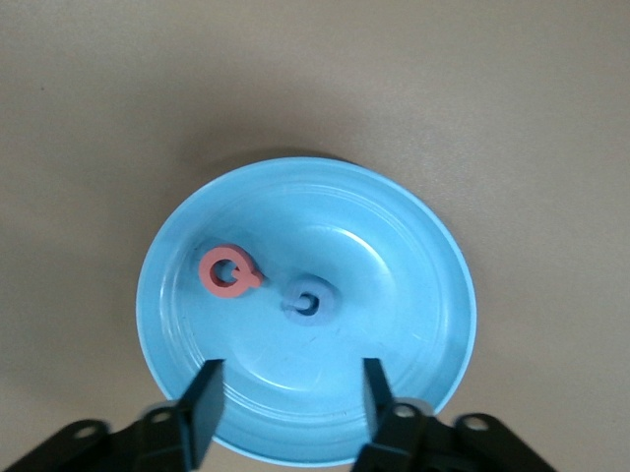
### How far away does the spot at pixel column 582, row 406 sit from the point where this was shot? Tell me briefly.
Roughly 257 millimetres.

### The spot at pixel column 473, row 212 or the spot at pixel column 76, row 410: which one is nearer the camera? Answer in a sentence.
Pretty sure it's the spot at pixel column 473, row 212.

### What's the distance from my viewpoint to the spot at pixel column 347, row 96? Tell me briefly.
211 millimetres or so.

